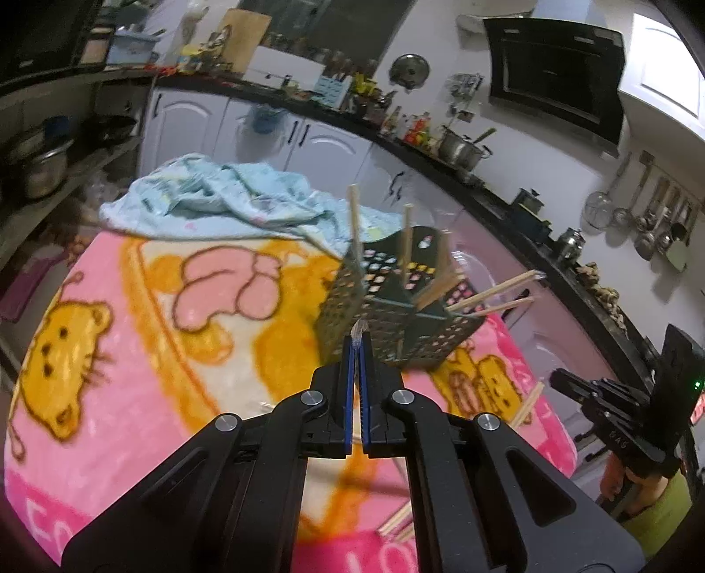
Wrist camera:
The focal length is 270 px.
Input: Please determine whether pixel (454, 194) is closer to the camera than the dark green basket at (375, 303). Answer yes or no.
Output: no
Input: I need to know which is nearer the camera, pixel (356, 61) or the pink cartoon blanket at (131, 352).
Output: The pink cartoon blanket at (131, 352), by the look of it.
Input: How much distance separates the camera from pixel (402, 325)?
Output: About 26.8 cm.
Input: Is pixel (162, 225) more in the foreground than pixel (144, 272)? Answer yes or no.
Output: no
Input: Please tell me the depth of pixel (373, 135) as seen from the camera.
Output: Roughly 136.1 cm from the viewpoint.
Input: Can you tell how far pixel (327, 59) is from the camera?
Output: Roughly 142.1 cm.
